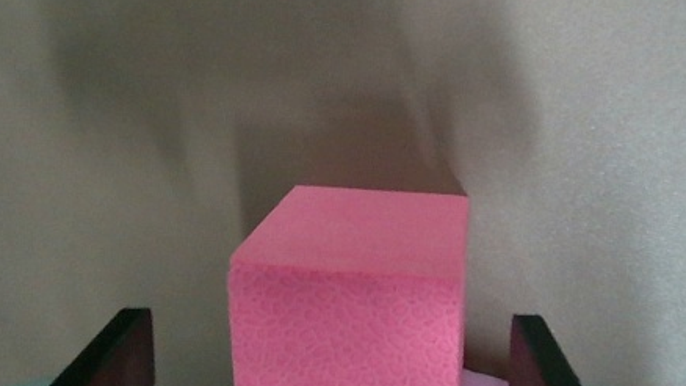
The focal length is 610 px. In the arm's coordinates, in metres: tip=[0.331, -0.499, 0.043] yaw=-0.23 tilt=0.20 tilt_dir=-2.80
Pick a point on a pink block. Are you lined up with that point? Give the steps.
Pink block: pixel (346, 281)
Where the gripper would land: (333, 344)
Offset right in the image: about 0.006 m
Offset up in the image: about 0.022 m
Image right, in the arm's axes = (cos(yaw), sin(yaw)) = (cos(-0.23), sin(-0.23)) = (0.974, -0.228)
Image up, in the arm's axes = (-sin(yaw), cos(yaw)) = (0.228, 0.974)
Move = offset right * image right + offset up * image up = 0.006 * (0.974, -0.228) + 0.022 * (0.228, 0.974) = (0.011, 0.020) m
Target = tip + move = (0.331, -0.499) + (0.011, 0.020) = (0.342, -0.479) m
Length of the move = sqrt(0.011^2 + 0.020^2) = 0.023 m
Lined up (within 0.02 m)? 0.023 >= 0.02, so no
